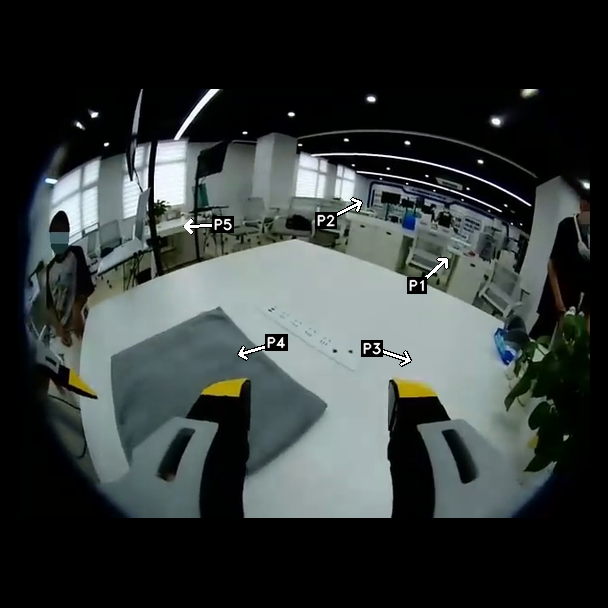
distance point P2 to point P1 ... 510 centimetres
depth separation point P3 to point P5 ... 128 centimetres
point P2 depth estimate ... 613 centimetres
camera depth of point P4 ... 35 centimetres
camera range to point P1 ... 199 centimetres
